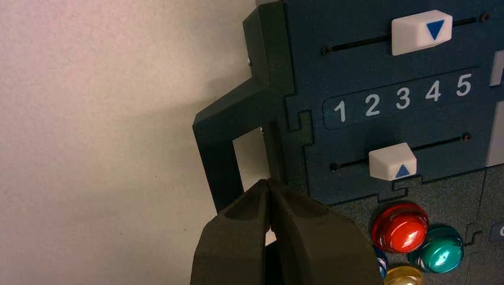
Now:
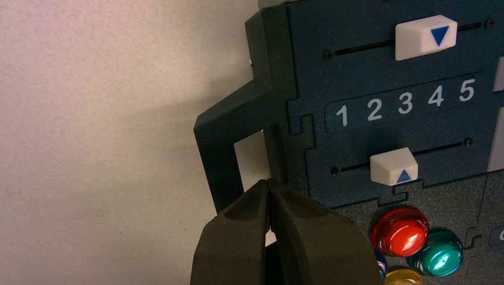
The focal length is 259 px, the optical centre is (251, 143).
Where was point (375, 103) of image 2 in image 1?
[373, 98]
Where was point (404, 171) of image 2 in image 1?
[403, 166]
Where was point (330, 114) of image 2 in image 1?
[328, 110]
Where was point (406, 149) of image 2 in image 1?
[405, 144]
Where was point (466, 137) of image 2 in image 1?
[464, 132]
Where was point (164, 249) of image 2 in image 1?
[164, 250]
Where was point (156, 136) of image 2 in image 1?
[155, 136]
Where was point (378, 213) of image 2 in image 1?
[378, 209]
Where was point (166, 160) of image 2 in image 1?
[166, 160]
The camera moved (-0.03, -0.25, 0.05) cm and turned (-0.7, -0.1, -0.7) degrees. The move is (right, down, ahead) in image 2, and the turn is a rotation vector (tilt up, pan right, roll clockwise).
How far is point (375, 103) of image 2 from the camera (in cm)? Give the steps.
Match in image 1: (373, 98)
Lens distortion: small
Without the rotation = (373, 98) rotated by (0.7, 0.1, 0.7) degrees = (374, 96)
Disparity in y = 96 - 103 = -7 px, too small to triangulate
Depth ≈ 10.9 cm
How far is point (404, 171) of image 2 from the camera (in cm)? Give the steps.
Match in image 1: (403, 166)
Lens distortion: small
Without the rotation = (403, 166) rotated by (0.7, 0.1, 0.7) degrees = (403, 165)
Disparity in y = 165 - 171 = -6 px, too small to triangulate
Depth ≈ 11.0 cm
